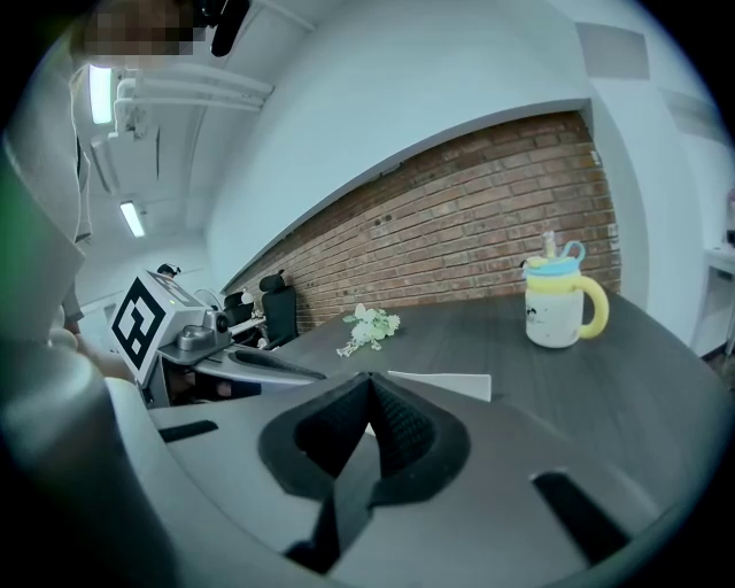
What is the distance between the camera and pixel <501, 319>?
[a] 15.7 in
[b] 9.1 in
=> a
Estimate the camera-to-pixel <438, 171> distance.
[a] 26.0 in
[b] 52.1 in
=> a
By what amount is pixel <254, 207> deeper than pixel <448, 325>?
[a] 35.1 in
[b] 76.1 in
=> a
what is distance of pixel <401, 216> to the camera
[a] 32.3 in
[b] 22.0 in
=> a
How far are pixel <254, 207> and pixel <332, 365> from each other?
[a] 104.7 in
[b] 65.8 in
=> b
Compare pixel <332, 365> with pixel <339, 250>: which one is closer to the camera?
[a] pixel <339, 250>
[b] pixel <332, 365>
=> b
